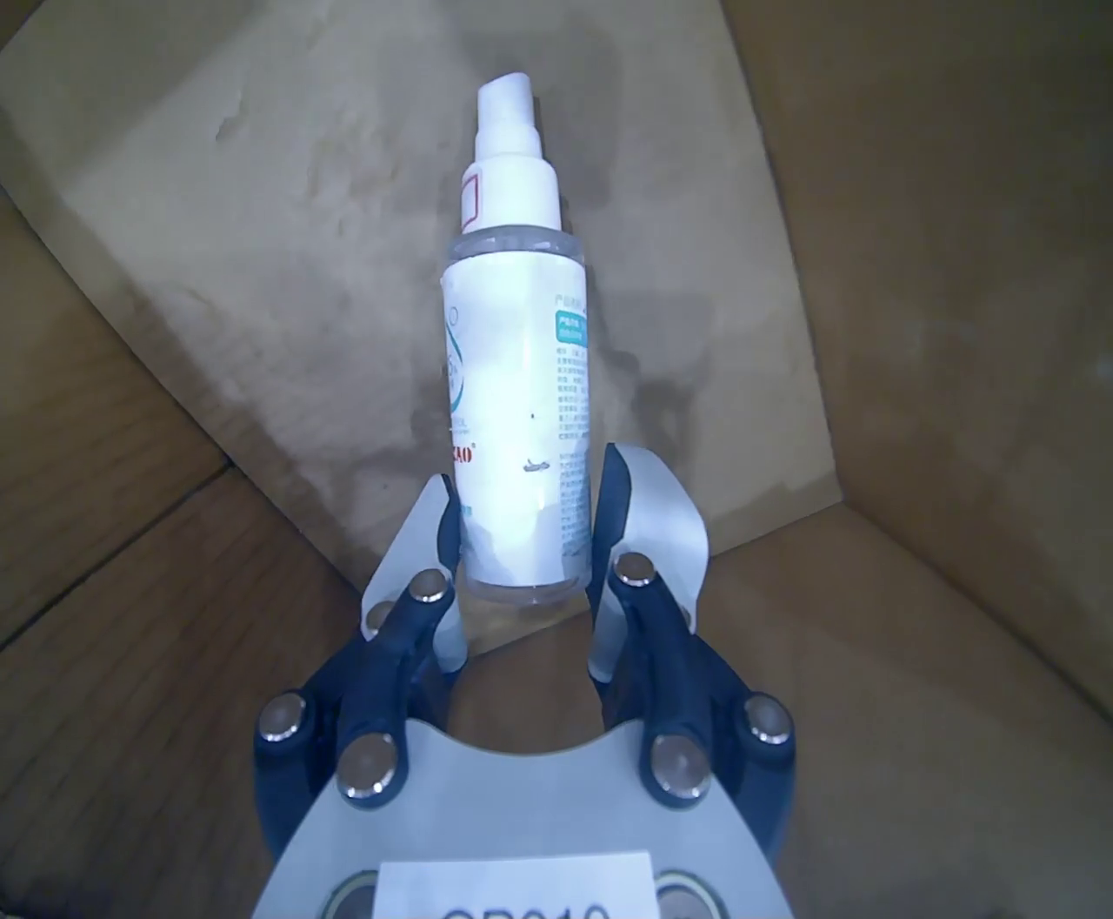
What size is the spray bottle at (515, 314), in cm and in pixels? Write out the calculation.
Actual size: about 12.7 cm
Opposite edges: (500, 77), (534, 602)
Size in pixels = sqrt((534 - 500)^2 + (602 - 77)^2) = 526 px
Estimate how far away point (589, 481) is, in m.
0.106
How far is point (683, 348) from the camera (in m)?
0.151
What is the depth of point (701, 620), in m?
0.176
